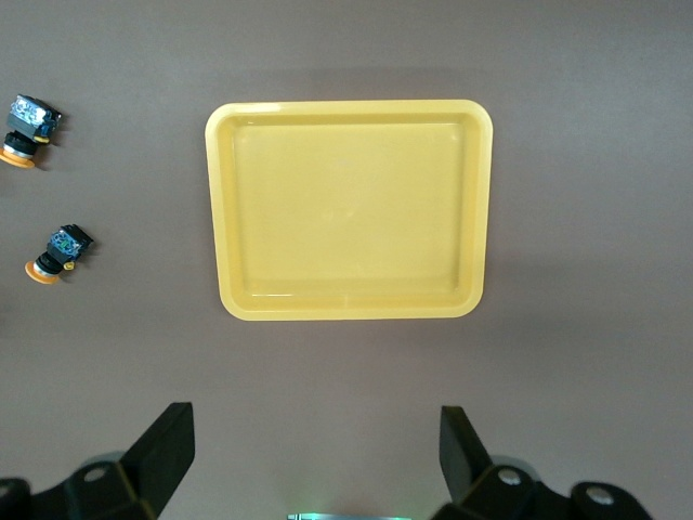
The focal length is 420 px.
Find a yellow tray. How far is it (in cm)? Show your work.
Position in the image: (347, 107)
Endpoints: (211, 212), (487, 208)
Size in the image = sqrt((487 - 211)^2 + (212 - 208)^2) = 276 px
Physical size: about 33.5 cm
Depth = focal length * physical size / size in the image = 420 * 33.5 / 276 = 51.0 cm
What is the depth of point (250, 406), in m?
0.60
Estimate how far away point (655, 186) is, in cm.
52.5
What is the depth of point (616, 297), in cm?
56.0
